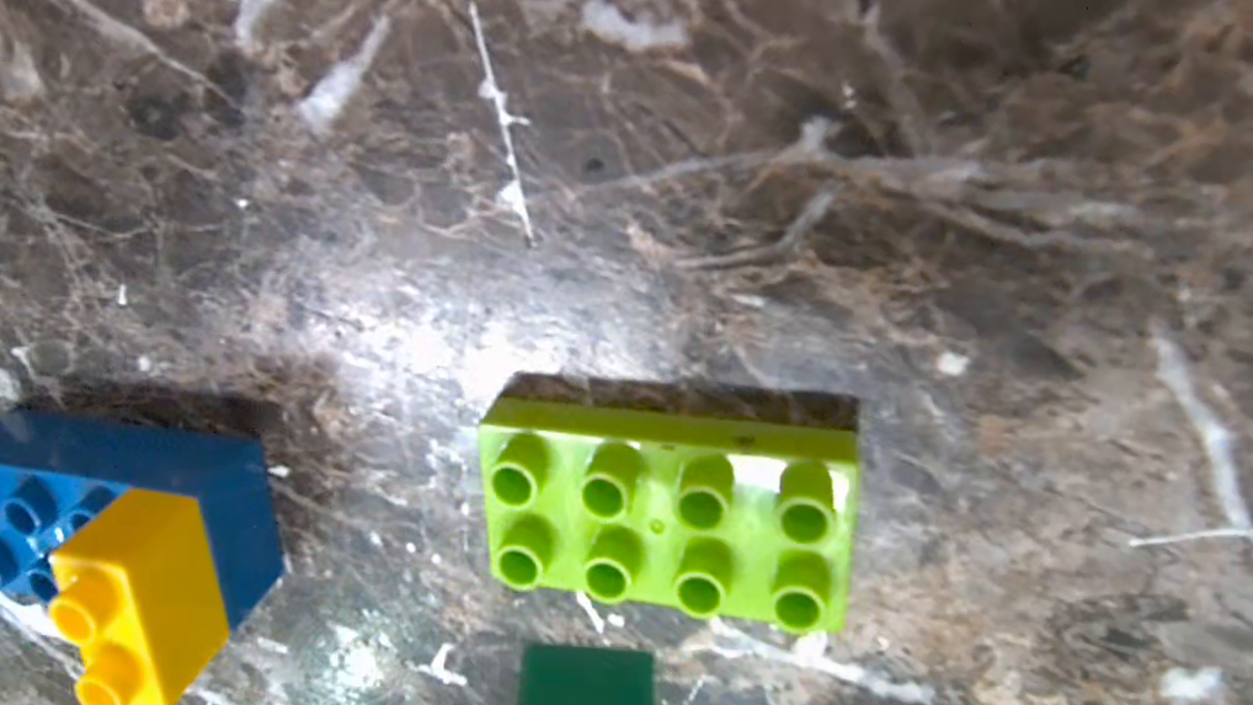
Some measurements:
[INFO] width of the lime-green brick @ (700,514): 32 mm
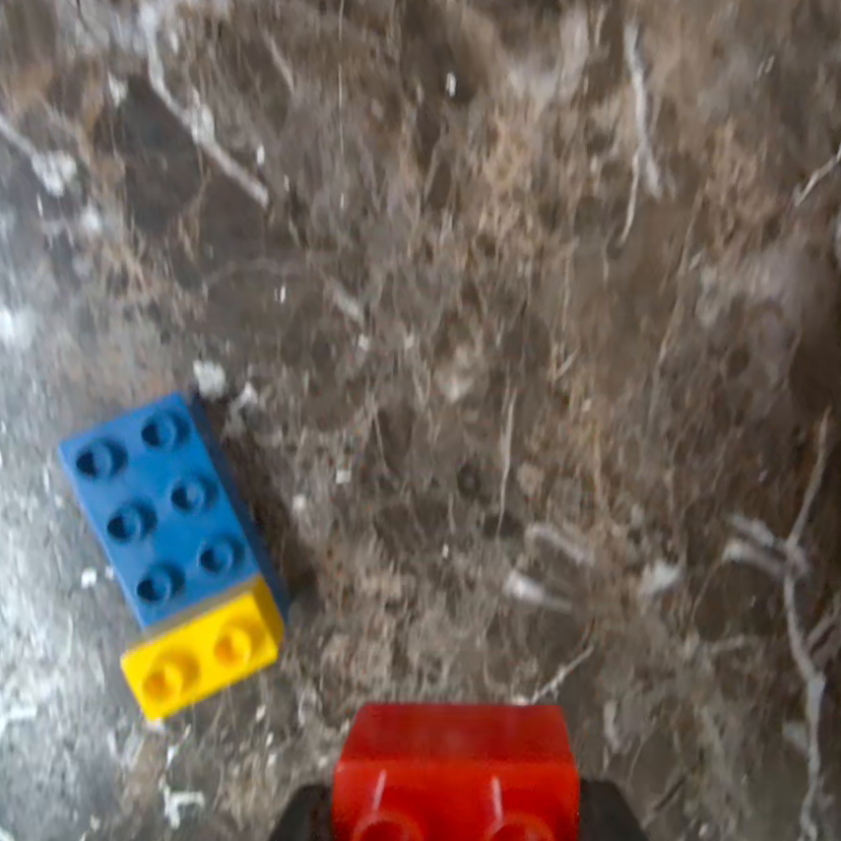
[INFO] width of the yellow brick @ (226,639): 18 mm
